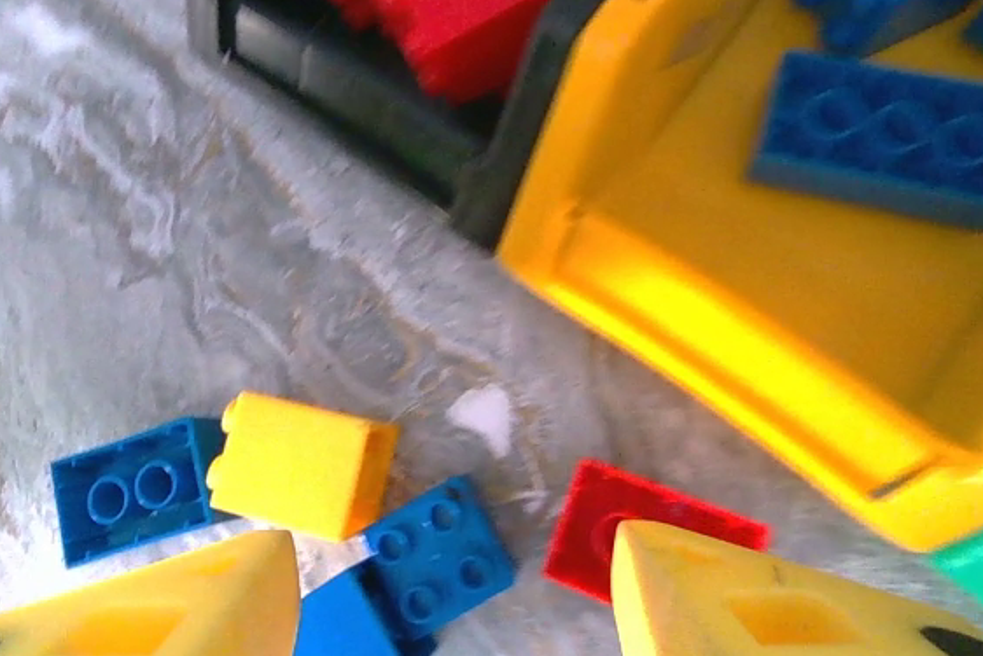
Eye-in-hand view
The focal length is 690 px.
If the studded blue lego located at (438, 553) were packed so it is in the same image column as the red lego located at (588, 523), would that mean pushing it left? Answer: no
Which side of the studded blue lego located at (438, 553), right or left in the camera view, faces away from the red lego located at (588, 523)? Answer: left
